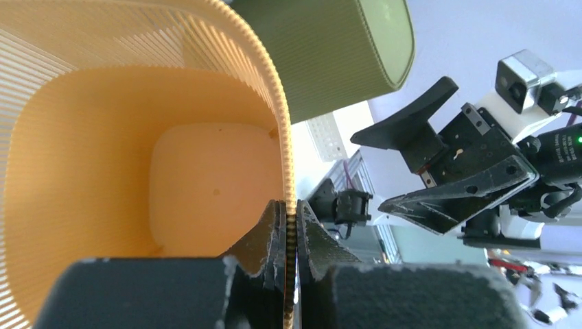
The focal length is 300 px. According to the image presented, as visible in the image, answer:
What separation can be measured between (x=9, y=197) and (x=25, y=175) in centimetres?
1.6

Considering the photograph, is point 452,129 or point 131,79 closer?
point 131,79

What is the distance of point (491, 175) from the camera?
25.2 centimetres

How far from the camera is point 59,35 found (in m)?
0.183

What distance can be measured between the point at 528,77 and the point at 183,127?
295 mm

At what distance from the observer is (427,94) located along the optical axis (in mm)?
327

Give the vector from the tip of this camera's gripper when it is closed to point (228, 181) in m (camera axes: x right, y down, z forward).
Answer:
(-0.055, -0.007, 0.103)

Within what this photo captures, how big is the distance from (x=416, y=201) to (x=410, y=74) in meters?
0.598

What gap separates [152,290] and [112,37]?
207 mm

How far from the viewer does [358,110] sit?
2.676ft

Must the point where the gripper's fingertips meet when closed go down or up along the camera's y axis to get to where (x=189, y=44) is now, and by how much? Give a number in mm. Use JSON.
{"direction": "up", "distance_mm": 94}

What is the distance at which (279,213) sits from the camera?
0.117 m

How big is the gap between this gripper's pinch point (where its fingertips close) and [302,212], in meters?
0.031

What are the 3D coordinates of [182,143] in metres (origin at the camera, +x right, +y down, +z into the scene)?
(-0.100, -0.021, 0.266)

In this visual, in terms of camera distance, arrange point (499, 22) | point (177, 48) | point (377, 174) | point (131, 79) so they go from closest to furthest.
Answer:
point (177, 48) → point (131, 79) → point (499, 22) → point (377, 174)

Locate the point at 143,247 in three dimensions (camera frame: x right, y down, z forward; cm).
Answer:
(-13.1, 6.9, 25.5)

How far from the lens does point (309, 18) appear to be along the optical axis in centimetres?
37.4

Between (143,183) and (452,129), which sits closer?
(143,183)

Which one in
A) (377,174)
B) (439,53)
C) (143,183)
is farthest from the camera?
(377,174)

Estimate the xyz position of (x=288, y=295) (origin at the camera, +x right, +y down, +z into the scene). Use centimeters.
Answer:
(-0.2, 4.2, 9.8)

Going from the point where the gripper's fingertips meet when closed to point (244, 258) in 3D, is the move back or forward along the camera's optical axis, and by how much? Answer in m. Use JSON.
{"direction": "back", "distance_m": 0.074}

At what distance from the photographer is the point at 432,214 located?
0.293 meters

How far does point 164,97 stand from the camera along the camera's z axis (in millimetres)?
237

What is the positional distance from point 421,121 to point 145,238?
0.308m

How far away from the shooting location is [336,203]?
0.697 m

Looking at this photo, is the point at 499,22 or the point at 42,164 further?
the point at 499,22

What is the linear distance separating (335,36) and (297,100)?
11.8cm
